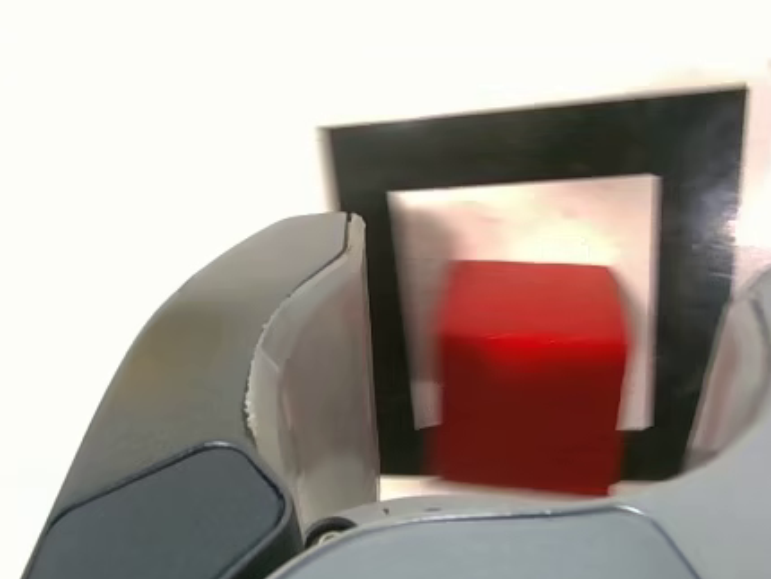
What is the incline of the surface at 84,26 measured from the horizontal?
0 degrees
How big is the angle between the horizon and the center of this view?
65 degrees
